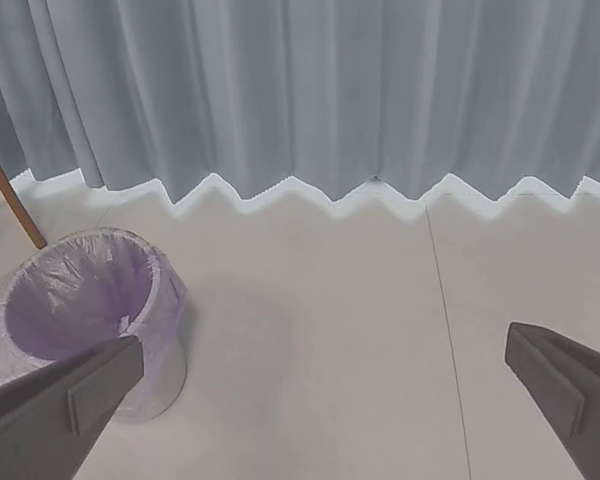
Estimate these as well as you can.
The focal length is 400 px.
camera to the spot at pixel (108, 257) distance pls
Give it in inches.
about 22.7 in
Need to know the nearer one: the spot at pixel (572, 171) or the spot at pixel (413, 463).
the spot at pixel (413, 463)
Tell me the distance from the viewpoint to the spot at pixel (591, 1). Give it in inches.
about 22.1 in
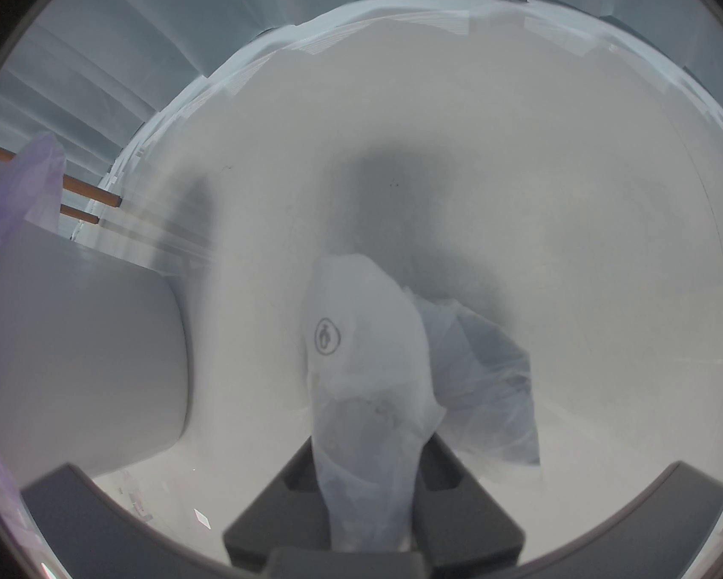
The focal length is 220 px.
camera to the spot at pixel (368, 138) distance pls
Give it in inches.
about 5.1 in
Need to know the nearer one: the spot at pixel (214, 465) or the spot at pixel (233, 139).
the spot at pixel (214, 465)
Tell me the distance from the viewpoint to the spot at pixel (461, 162). Give it in inches.
about 4.2 in
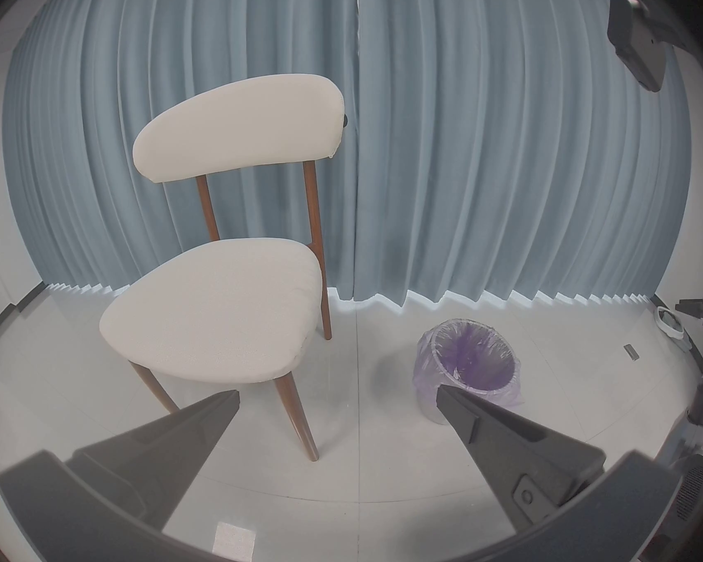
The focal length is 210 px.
camera to the spot at pixel (167, 202) distance pls
Give it in inches.
about 26.4 in
Need to know the nearer one: the spot at pixel (529, 255) or the spot at pixel (168, 209).
the spot at pixel (168, 209)
Tell me the distance from the viewpoint to the spot at pixel (243, 387). Give it in inches.
about 23.6 in
